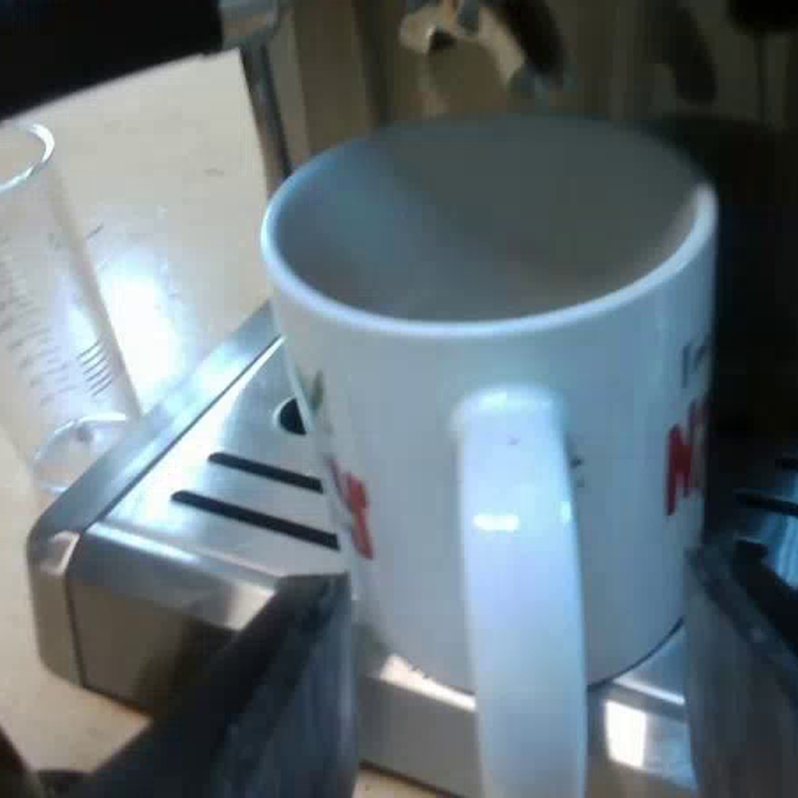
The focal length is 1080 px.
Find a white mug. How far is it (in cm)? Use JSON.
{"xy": [495, 281], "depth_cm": 24.0}
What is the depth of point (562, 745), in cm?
16.0
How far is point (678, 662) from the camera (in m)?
0.226
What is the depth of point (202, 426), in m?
0.301
